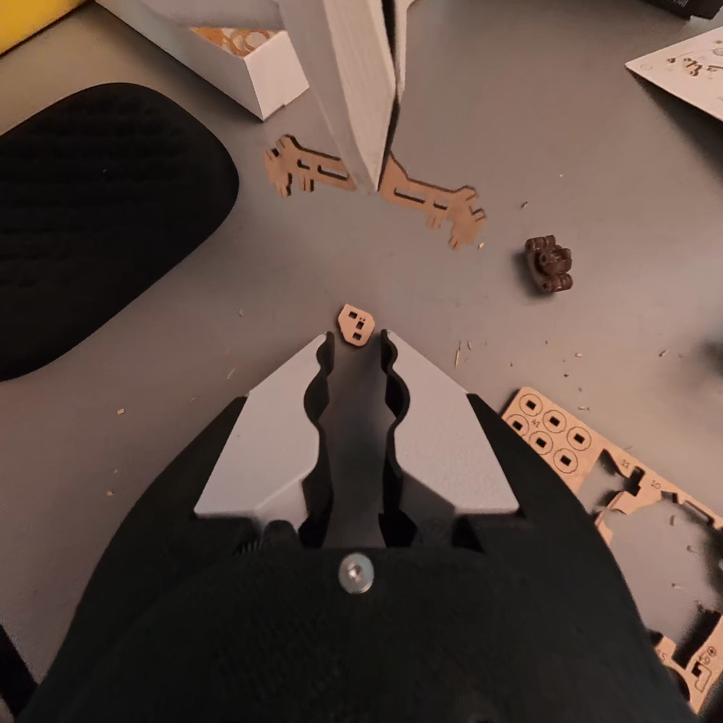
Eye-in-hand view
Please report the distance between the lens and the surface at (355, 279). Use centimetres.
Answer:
approx. 16.6 cm
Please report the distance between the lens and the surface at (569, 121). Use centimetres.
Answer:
approx. 19.3 cm
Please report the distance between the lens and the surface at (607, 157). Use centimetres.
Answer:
approx. 18.5 cm
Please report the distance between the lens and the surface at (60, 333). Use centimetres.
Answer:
approx. 14.9 cm
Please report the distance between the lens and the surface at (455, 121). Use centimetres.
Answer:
approx. 19.4 cm
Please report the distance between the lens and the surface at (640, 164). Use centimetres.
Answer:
approx. 18.3 cm
